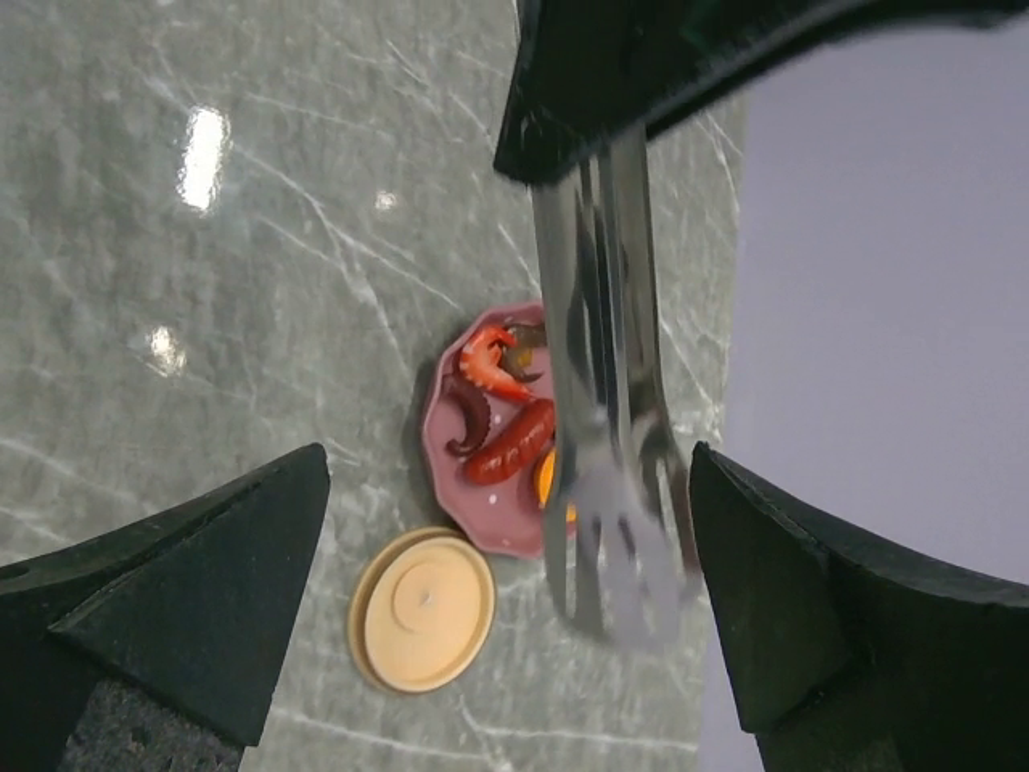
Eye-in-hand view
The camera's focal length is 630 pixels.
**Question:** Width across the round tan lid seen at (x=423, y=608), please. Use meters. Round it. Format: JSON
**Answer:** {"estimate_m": 0.11}

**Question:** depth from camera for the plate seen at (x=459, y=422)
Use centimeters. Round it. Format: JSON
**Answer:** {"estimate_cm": 46}

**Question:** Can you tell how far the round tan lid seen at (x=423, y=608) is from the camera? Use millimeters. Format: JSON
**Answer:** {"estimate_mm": 436}

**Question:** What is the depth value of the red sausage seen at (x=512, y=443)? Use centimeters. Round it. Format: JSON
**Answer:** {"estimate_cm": 46}

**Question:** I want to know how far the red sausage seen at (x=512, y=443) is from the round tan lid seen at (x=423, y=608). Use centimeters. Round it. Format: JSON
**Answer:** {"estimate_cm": 13}

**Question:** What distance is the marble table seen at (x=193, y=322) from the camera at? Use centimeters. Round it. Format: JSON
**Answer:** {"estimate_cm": 36}

